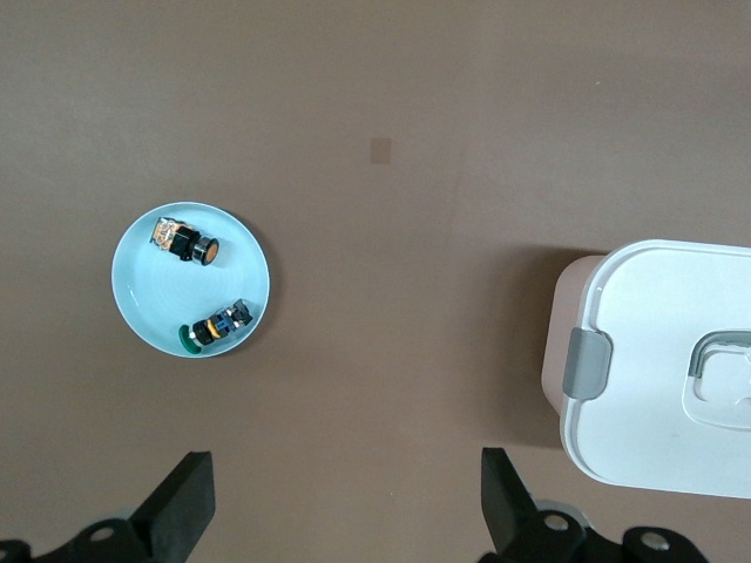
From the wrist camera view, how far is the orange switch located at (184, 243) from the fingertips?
Roughly 42.1 cm.

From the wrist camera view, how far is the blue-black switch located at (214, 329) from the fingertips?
Roughly 39.8 cm.

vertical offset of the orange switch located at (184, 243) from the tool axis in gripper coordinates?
Up: 8.0 cm.

